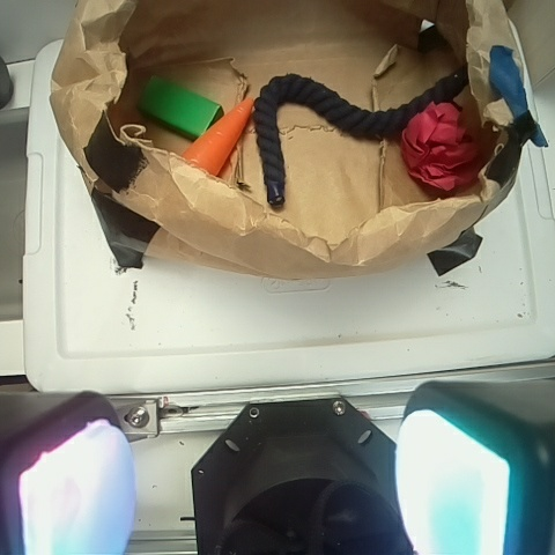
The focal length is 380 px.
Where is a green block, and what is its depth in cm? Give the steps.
Position in the image: (171, 104)
Endpoints: (170, 128), (188, 90)
Size in pixels = √((188 - 170)² + (128 - 90)²) = 42 px
Real size ≈ 3.2 cm
Depth = focal length · real size / size in pixels = 380 · 3.2 / 42 = 29.0 cm
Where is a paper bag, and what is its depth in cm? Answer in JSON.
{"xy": [359, 182], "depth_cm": 28.1}
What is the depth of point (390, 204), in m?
0.275
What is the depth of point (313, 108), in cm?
28.5
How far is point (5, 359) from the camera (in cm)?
30.8
